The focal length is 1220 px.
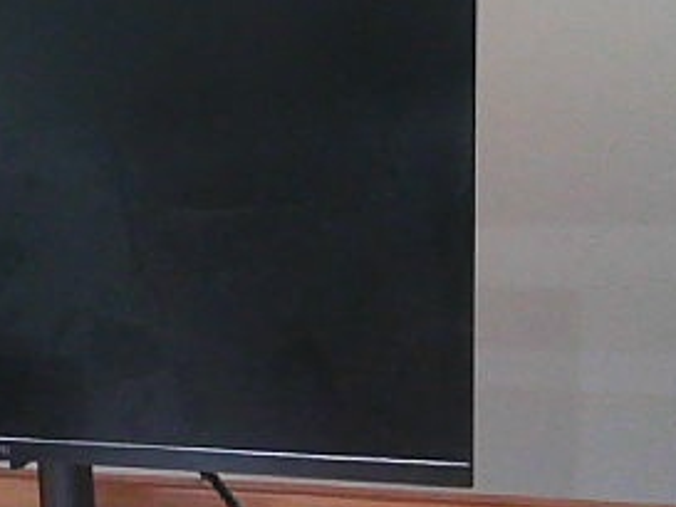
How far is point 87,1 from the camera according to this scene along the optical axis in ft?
2.137

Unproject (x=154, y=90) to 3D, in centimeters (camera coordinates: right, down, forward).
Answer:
(-9.8, -8.9, 65.0)

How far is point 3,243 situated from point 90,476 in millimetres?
207

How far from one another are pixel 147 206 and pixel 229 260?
0.179 feet

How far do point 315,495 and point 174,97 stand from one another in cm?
33.0

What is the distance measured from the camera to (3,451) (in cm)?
68.9

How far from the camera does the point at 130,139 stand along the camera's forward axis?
65.5 centimetres

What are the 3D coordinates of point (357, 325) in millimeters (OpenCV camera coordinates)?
(11, 38, 644)

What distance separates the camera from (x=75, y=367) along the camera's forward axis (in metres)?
0.675

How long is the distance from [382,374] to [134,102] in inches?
7.80

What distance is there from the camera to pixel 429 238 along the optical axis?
635 mm

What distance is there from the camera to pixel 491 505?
831 millimetres

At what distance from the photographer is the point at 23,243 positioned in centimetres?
67.2

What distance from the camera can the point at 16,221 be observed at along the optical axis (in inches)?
26.42

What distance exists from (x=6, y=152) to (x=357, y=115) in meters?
0.199

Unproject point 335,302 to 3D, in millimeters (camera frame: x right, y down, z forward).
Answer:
(-1, 26, 645)

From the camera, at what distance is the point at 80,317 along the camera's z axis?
67.1 centimetres
